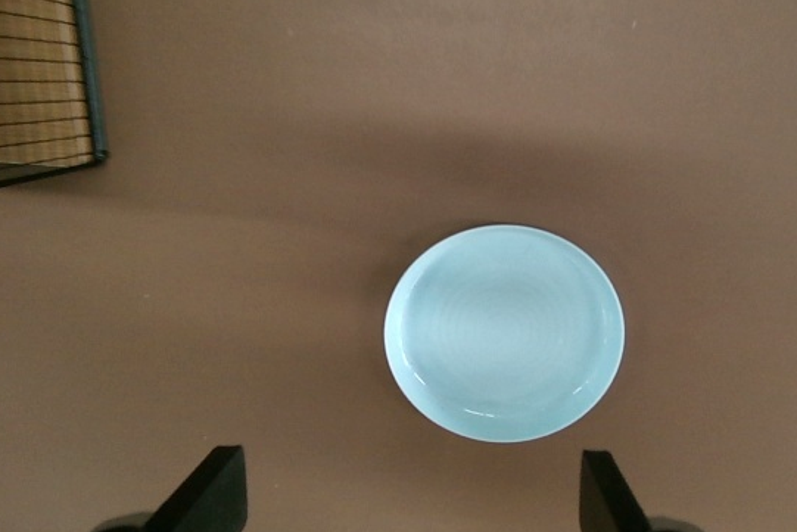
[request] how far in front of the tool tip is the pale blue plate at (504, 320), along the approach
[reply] 29.0 centimeters
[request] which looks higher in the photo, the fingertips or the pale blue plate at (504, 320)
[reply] The pale blue plate at (504, 320)
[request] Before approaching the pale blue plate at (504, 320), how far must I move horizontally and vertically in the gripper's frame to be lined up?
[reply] 5.1 centimeters right / 2.6 centimeters down
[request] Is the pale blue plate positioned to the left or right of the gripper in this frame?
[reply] Right
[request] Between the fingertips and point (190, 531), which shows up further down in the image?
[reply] Point (190, 531)
